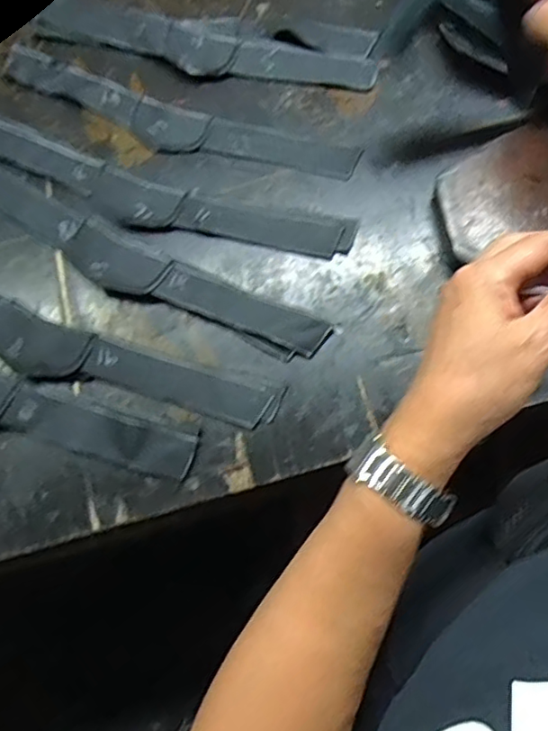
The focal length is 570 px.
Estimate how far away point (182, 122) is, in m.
0.415
